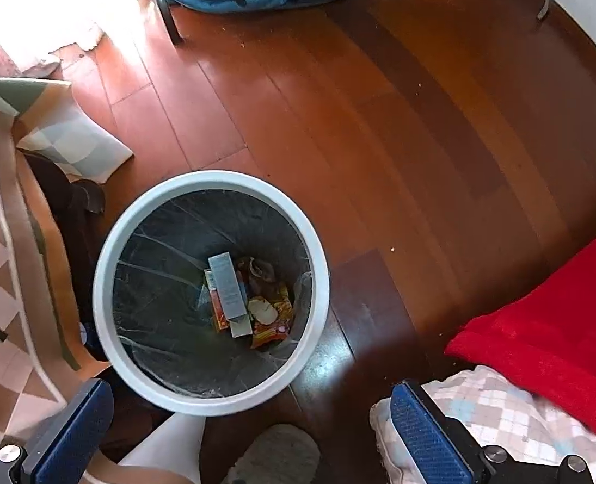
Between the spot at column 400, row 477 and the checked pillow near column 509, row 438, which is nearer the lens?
checked pillow near column 509, row 438

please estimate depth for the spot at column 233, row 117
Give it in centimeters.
67.5

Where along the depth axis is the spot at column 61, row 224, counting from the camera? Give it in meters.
0.539

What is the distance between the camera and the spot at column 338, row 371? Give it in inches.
21.5

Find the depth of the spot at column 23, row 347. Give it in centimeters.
23.7

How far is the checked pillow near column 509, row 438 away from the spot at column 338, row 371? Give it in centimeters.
38.4

